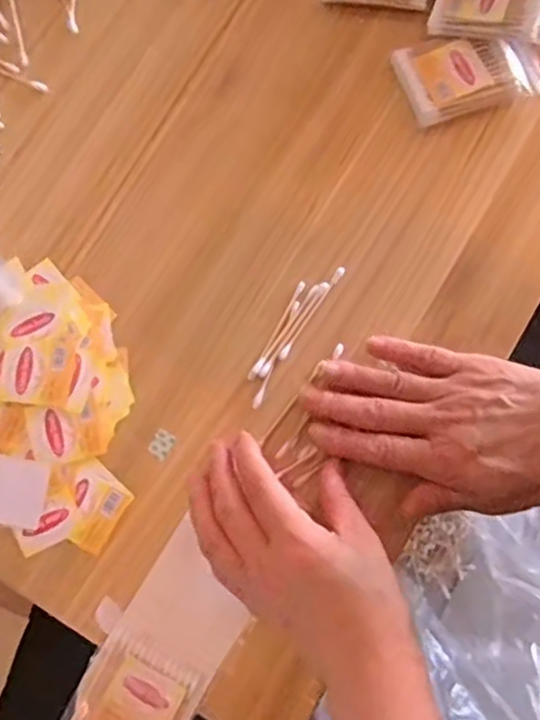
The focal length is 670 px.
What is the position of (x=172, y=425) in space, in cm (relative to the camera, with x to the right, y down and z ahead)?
(-6.3, 4.2, 43.8)

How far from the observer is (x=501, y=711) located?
756mm

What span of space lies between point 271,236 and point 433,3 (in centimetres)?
21.3

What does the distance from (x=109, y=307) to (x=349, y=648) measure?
262mm

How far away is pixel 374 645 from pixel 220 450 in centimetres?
14.0

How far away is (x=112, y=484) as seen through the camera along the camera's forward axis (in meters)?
0.433

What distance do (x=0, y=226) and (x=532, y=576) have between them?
2.503 ft

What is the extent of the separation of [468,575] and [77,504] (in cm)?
71.2

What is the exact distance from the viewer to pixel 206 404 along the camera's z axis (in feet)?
1.446

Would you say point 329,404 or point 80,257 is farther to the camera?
point 80,257

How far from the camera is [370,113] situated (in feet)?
1.555

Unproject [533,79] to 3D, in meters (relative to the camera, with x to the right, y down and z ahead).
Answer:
(0.191, -0.203, 0.472)

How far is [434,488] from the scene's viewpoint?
0.396 metres

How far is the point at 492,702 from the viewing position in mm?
768

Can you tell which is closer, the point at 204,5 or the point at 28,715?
the point at 204,5

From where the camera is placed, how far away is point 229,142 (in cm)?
47.5

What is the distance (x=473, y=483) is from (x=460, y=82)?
0.283m

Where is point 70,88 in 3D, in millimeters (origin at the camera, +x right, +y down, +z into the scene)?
(-144, -198, 496)

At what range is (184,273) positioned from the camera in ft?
1.530

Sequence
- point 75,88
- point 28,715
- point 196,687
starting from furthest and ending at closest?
point 28,715
point 75,88
point 196,687

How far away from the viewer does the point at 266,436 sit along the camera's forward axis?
42.7 cm

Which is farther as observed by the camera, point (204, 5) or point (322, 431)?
point (204, 5)

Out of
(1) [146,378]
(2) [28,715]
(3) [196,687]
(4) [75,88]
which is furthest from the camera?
(2) [28,715]
